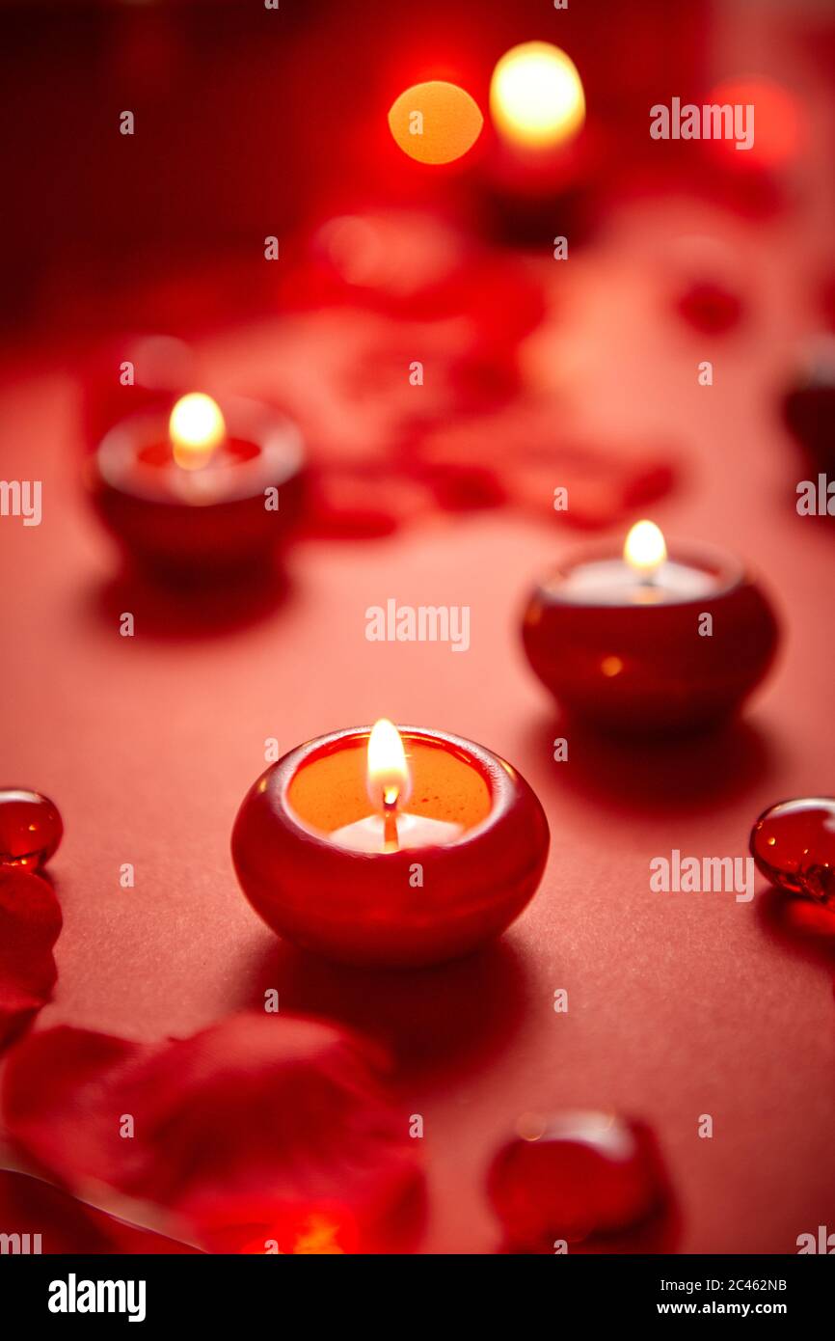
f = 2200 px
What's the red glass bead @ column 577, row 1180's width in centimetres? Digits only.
3.4
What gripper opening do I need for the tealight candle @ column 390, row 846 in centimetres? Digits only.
6.8
